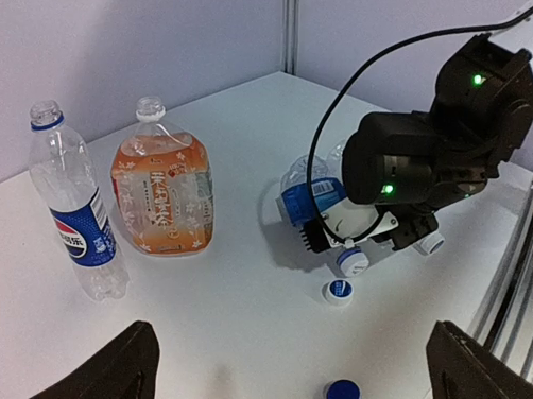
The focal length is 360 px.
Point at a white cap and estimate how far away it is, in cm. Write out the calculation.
Position in the image: (351, 261)
Edge pixels: (340, 268), (366, 255)
Span in the image = √((366 - 340)² + (268 - 255)²) = 29 px
Real span ≈ 3.3 cm
Distance = focal length · real span / span in the image = 360 · 3.3 / 29 = 41.0 cm
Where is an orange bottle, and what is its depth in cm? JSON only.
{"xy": [160, 173], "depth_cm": 36.9}
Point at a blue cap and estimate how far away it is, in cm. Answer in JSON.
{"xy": [342, 393], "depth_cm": 28.2}
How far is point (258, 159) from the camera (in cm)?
61.5
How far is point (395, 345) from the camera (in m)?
0.332
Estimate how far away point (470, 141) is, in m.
0.258
